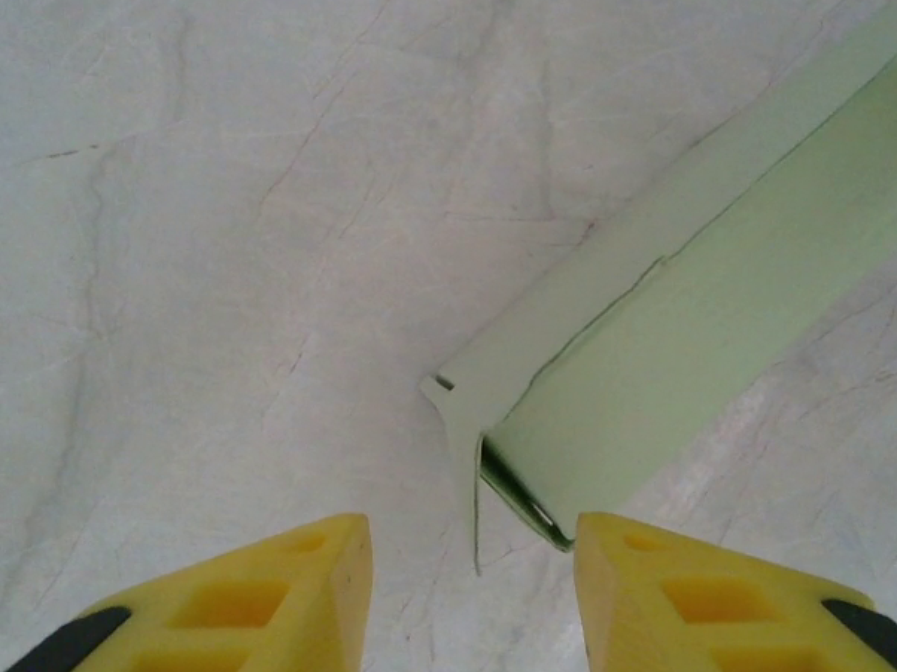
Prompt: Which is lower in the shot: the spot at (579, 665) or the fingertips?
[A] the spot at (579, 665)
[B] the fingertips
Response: [A]

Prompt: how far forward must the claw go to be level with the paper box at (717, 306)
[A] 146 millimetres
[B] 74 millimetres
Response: [A]

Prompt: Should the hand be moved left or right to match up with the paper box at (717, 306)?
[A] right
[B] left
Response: [A]

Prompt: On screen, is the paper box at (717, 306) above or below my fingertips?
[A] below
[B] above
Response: [B]

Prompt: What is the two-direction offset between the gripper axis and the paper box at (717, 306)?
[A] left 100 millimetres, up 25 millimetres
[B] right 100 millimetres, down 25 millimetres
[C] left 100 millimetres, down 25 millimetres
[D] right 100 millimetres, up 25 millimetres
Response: [B]

